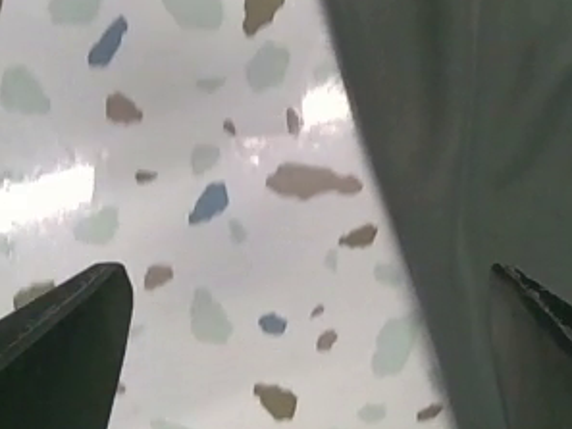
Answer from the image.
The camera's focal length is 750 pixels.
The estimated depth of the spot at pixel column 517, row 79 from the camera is 0.240 m.
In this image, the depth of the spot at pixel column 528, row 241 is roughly 0.264 m.
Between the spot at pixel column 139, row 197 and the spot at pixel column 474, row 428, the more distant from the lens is the spot at pixel column 474, row 428.
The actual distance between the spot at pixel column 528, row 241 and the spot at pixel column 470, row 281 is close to 0.025 m.
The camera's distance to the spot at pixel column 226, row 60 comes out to 0.223 m.
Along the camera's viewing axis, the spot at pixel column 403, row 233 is 0.254 m out.
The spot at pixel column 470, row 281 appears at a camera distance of 0.265 m.
